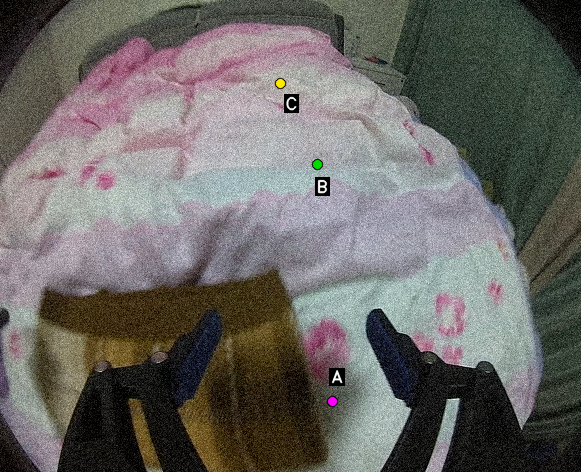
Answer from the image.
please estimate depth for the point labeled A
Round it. 20 cm.
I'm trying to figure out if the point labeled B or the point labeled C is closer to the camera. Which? The point labeled B.
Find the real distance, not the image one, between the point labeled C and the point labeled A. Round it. 49 cm.
